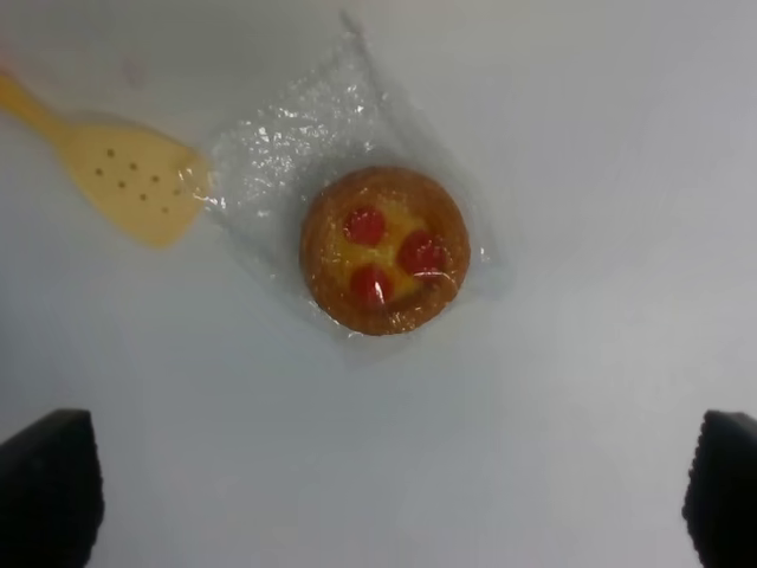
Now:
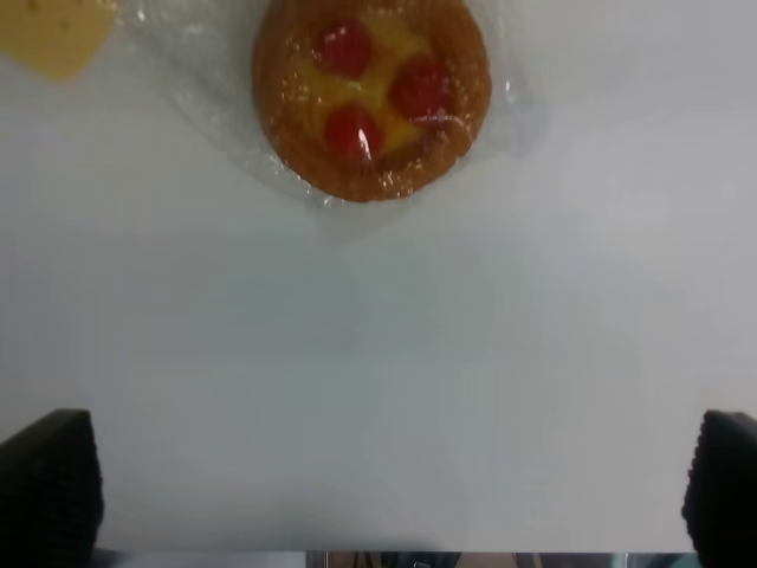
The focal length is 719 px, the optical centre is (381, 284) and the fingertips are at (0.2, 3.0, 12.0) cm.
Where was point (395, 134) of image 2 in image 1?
[401, 285]
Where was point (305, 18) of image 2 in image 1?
[339, 206]
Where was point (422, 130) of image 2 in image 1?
[420, 282]
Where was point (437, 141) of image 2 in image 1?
[431, 290]
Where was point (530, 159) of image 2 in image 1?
[502, 303]
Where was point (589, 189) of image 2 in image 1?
[549, 326]
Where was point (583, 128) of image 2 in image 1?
[541, 281]
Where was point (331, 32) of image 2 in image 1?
[357, 215]
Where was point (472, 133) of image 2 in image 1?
[457, 284]
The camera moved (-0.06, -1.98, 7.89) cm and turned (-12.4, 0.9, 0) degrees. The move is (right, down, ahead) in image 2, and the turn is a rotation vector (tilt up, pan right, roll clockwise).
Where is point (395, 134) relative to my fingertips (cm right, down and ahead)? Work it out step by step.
Same point in image 1: (401, 285)
Lens distortion: small
With the camera's turn undone = (401, 285) rotated by (12.4, -0.9, 0) degrees = (390, 127)
Shift in y = 127 - 134 = -7 px, too small to triangulate
Estimated depth ≈ 21.8 cm
Right of the camera = (x - centre x) · depth / focal length = (395 - 381) · 21.8 / 719 = 0.4 cm
Down from the camera = (y - centre y) · depth / focal length = (134 - 284) · 21.8 / 719 = -4.5 cm
From the fingertips = (right, down, depth) - fingertips = (0.4, -4.5, 21.8) - (0.2, 3.0, 12.0) = (0.2, -7.5, 9.8) cm
If I closed now, would that point be between the fingertips? no
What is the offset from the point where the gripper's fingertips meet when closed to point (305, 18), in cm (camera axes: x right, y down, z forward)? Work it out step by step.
Same point in image 1: (339, 206)
Lens distortion: small
With the camera's turn undone = (339, 206) rotated by (12.4, -0.9, 0) degrees = (325, 42)
Shift in y = 42 - 18 = 24 px
Pixels from centre = 42 - 284 = -242 px
Depth = (focal length · move down - pixels from centre · move ahead) / shift = (719 · (-1.98) - (-242) · 7.89) / 24 = (-1423.62 - (-1909.38)) / 24 = 485.76 / 24 = 20.2 cm
Right of the camera = (x - centre x) · depth / focal length = (305 - 381) · 20.2 / 719 = -2.1 cm
Down from the camera = (y - centre y) · depth / focal length = (18 - 284) · 20.2 / 719 = -7.5 cm
From the fingertips = (right, down, depth) - fingertips = (-2.1, -7.5, 20.2) - (0.2, 3.0, 12.0) = (-2.3, -10.5, 8.2) cm
If I closed now, would that point be between the fingertips? no
